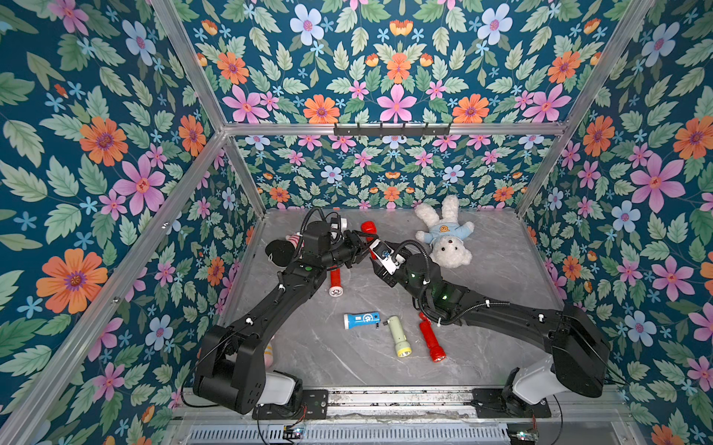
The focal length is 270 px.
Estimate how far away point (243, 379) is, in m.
0.417
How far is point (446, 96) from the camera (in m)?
0.877
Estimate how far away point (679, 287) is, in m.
0.620
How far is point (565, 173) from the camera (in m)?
0.989
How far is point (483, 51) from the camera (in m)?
0.776
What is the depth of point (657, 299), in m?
0.674
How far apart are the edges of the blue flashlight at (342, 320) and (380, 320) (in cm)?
12.0
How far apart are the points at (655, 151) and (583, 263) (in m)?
0.387
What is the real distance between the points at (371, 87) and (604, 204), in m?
0.795
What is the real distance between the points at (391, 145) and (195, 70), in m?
0.639
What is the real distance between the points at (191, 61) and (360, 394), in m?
1.066
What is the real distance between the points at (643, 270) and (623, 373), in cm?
30.4
